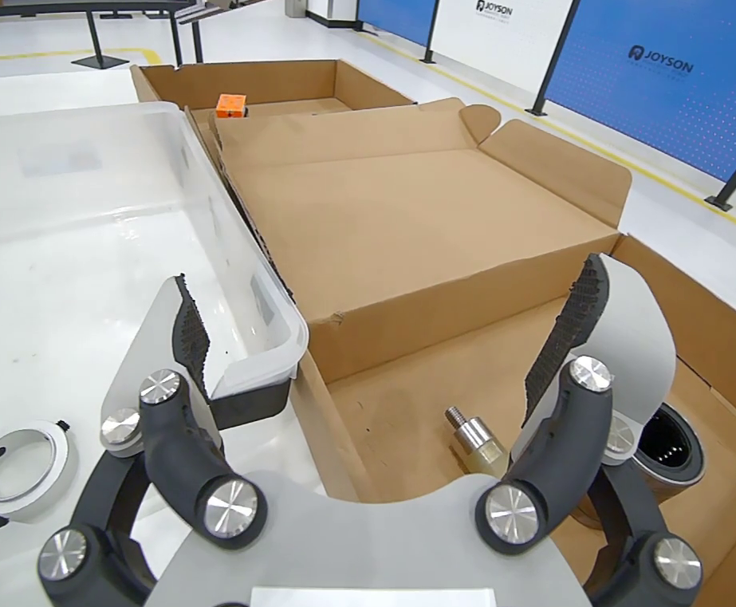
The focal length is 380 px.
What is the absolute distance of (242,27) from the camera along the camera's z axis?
11.358 feet

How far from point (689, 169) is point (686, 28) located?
0.823 m

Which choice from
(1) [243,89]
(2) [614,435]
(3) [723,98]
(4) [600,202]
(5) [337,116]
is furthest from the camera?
(3) [723,98]

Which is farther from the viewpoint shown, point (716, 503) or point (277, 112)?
point (277, 112)

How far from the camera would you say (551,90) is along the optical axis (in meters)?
2.624

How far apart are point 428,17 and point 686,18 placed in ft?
7.132

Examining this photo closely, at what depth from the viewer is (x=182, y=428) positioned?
79 mm

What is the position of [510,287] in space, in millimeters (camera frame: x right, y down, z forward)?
(109, -9, 303)

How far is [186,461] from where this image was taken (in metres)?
0.074

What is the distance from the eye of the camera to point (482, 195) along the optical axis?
0.360 metres

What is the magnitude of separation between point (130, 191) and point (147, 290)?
0.380 ft

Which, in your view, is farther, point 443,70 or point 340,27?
point 340,27

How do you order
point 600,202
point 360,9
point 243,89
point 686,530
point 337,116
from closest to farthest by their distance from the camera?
point 686,530 → point 600,202 → point 337,116 → point 243,89 → point 360,9

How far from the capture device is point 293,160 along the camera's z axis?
375 mm

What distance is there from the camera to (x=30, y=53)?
2566 millimetres

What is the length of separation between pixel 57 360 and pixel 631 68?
301.2 centimetres

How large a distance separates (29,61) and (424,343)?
363.1 centimetres

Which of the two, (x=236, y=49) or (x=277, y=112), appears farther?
(x=236, y=49)

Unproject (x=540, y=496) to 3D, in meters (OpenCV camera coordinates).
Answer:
(0.028, 0.032, 0.065)

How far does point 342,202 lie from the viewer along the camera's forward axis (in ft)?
1.072

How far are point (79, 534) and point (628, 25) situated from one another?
10.056 feet

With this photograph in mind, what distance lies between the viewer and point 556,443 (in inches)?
2.80

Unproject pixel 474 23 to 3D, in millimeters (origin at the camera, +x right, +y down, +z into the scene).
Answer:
(848, -2298, 2898)
